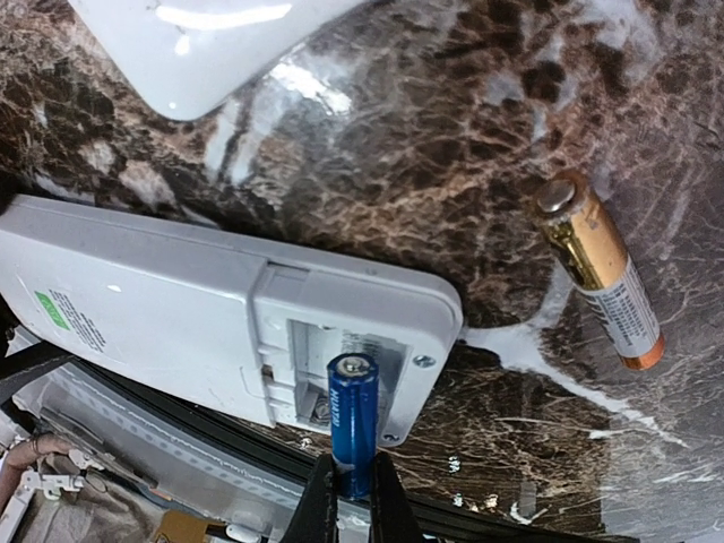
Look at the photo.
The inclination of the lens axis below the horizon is 46°.
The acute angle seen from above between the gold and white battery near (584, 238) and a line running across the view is 44°.
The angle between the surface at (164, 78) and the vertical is 85°.
